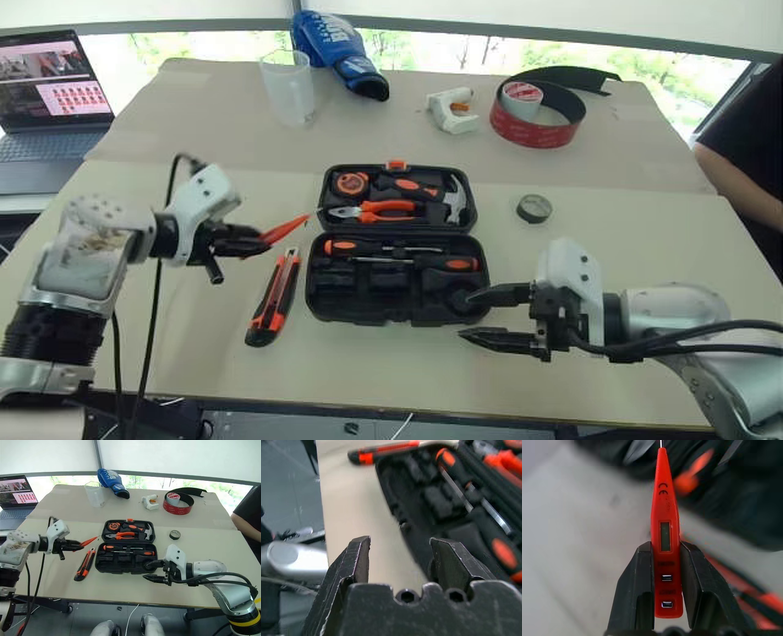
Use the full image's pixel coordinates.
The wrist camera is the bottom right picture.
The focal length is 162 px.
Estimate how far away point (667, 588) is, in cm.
8.6
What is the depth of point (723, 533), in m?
0.144
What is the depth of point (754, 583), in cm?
12.8
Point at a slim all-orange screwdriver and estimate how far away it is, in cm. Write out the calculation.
Location: (663, 528)
Opposite edges: (651, 529), (679, 528)
Span in the image = √((679 − 651)² + (529 − 528)²) = 28 px
Physical span ≈ 1.5 cm
Depth = focal length × physical span ÷ span in the image = 162 × 1.5 ÷ 28 = 8.7 cm
